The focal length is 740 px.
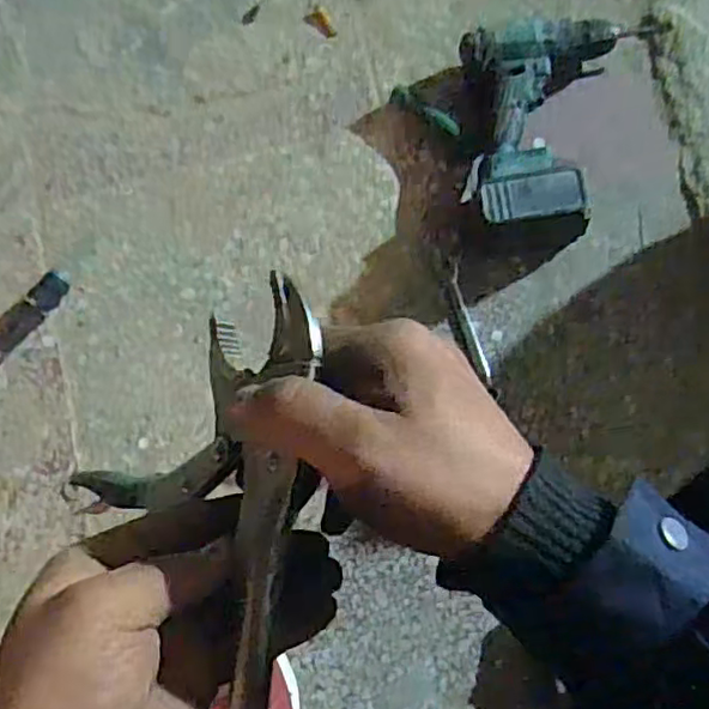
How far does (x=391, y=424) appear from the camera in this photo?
0.875 ft

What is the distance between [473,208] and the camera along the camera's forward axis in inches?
32.73

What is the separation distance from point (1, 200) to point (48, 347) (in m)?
0.18

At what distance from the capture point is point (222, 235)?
2.846 ft

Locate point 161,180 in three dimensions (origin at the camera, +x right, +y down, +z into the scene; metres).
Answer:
(-0.212, -0.183, 0.891)

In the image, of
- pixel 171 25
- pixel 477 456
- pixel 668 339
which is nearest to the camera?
pixel 477 456

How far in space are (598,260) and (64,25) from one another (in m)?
0.66

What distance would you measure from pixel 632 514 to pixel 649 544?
0.041ft

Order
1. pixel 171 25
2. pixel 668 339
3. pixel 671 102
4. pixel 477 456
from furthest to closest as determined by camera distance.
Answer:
1. pixel 171 25
2. pixel 671 102
3. pixel 668 339
4. pixel 477 456

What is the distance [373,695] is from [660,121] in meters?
0.68

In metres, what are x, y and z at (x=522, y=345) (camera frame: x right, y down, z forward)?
(0.180, -0.004, 0.796)

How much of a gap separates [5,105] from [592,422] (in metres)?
0.75

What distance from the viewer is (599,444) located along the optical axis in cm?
75.7

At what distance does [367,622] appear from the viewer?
2.416 feet

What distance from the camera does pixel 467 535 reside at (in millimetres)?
265

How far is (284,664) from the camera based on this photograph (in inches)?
28.50

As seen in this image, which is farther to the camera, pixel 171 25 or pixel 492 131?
pixel 171 25

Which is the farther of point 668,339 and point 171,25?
point 171,25

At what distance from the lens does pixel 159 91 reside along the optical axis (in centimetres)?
92.1

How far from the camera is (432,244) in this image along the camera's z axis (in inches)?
32.74

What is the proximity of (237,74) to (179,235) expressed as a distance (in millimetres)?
194

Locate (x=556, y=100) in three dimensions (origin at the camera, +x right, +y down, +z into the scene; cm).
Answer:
(22.0, -26.4, 85.3)
